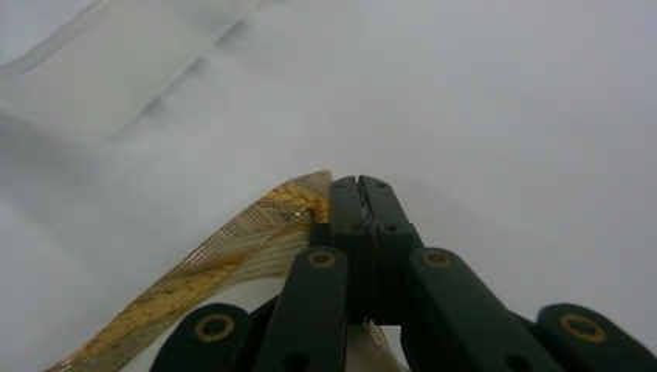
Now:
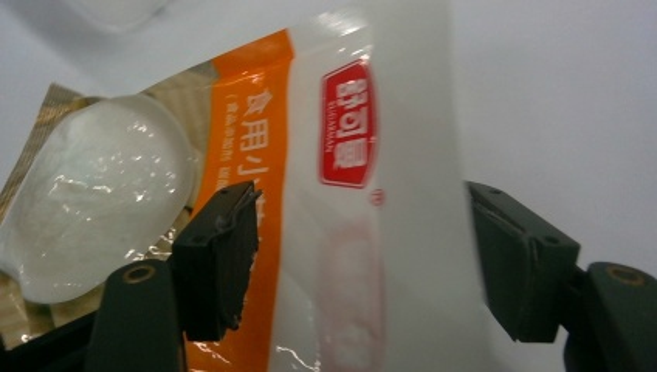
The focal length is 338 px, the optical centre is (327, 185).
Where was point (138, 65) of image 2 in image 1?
[130, 208]
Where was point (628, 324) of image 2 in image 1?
on the gripper
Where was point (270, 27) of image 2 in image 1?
[345, 155]
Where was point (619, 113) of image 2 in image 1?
out of view
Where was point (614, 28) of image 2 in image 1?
out of view
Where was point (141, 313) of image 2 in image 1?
on the gripper
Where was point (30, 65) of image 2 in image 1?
out of view
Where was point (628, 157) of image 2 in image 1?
out of view
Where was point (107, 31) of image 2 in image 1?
[65, 135]
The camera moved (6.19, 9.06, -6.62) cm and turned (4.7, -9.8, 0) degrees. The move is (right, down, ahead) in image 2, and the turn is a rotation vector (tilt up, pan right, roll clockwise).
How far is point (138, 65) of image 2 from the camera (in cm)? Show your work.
In image 1: (130, 208)
Lens distortion: small
Without the rotation = (130, 208) rotated by (-4.7, 9.8, 0) degrees = (200, 233)
Shift in y = 233 − 65 = 168 px
Pixels from centre = 233 − 185 = 48 px
Depth = (focal length × move down − pixels from centre × move ahead) / shift = (338 × 9.06 − 48 × (-6.62)) / 168 = (3062.28 − (-317.76)) / 168 = 3380.04 / 168 = 20.1 cm
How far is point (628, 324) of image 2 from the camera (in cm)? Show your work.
In image 1: it moves with the camera, so can't triangulate
Depth ≈ 5.2 cm
